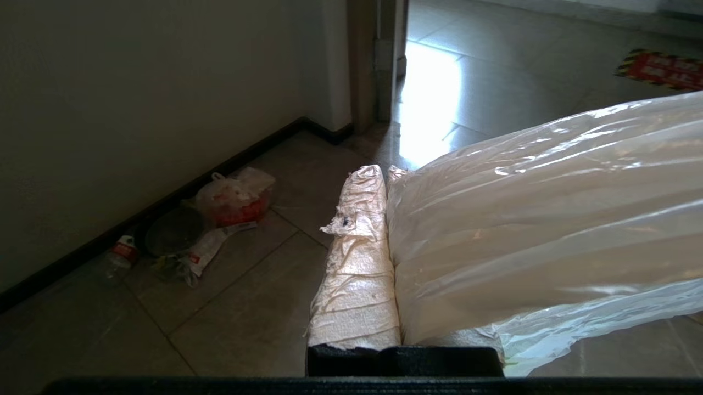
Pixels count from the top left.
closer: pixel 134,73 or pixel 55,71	Pixel 55,71
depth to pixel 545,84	1.671 m
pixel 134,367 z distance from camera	0.734 m
